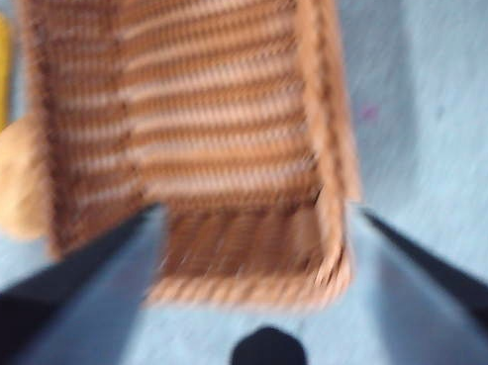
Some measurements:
If you want to line up with the brown wicker basket at (179, 17), is it a left or a right move? -> Left
How far does the arm still need to advance before the fingertips are even with the brown wicker basket at (179, 17)? No need to be exact. -> Roughly 18 centimetres
Which way in the onboard image, up or down, gets the tool pointing at the brown wicker basket at (179, 17)? -> Up
